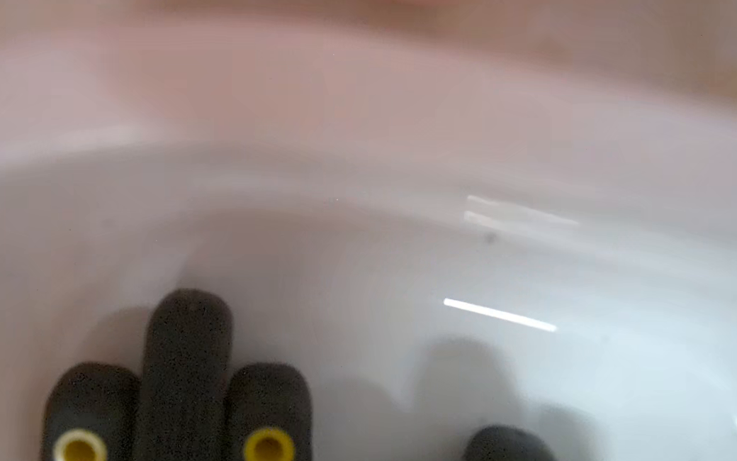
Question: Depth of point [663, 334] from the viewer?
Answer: 0.098 m.

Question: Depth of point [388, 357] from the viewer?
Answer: 0.091 m.

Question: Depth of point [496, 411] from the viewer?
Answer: 0.095 m.

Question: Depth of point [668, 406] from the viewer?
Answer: 0.100 m.

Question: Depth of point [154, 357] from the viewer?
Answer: 0.073 m.

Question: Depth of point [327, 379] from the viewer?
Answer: 0.090 m.

